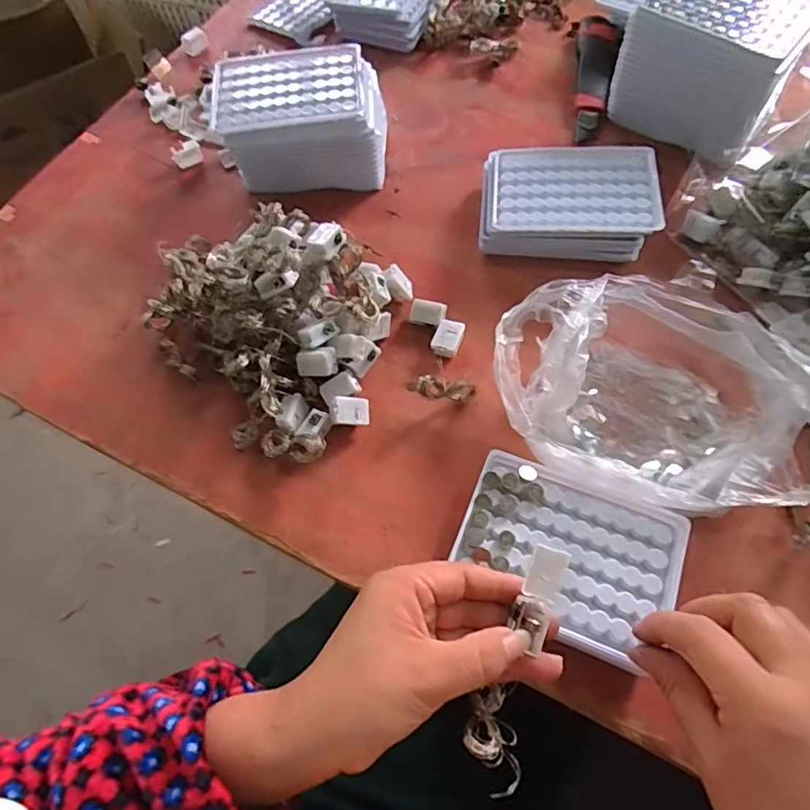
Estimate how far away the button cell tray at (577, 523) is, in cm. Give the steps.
Edge pixels: (462, 522), (675, 604)
True span parallel to the image plane ≈ 14.0 cm
Span in the image = sqrt((675 - 462)^2 + (604 - 522)^2) = 228 px
Focal length ≈ 560 px
Distance = focal length * true span / span in the image = 560 * 14.0 / 228 = 34.4 cm
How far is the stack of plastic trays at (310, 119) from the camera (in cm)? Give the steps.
Edge pixels: (210, 118), (386, 118)
True span parallel to the image plane ≈ 15.9 cm
Span in the image = 386 - 210 = 176 px
Distance = focal length * true span / span in the image = 560 * 15.9 / 176 = 50.6 cm
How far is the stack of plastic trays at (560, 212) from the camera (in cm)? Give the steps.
Edge pixels: (481, 203), (663, 204)
True span parallel to the image plane ≈ 15.4 cm
Span in the image = sqrt((663 - 481)^2 + (204 - 203)^2) = 182 px
Distance = focal length * true span / span in the image = 560 * 15.4 / 182 = 47.4 cm
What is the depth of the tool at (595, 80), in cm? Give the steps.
Edge pixels: (598, 16), (593, 137)
True span parallel to the image plane ≈ 12.2 cm
Span in the image = sqrt((598 - 593)^2 + (137 - 16)^2) = 121 px
Distance = focal length * true span / span in the image = 560 * 12.2 / 121 = 56.5 cm
